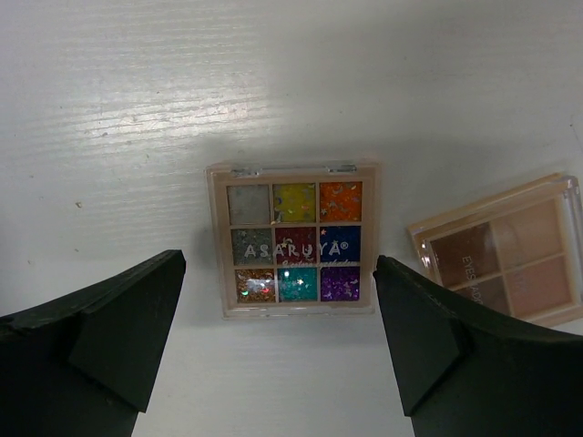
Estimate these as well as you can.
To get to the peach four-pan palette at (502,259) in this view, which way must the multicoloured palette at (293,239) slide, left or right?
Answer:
right
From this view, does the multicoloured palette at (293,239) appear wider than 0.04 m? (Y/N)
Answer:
Y
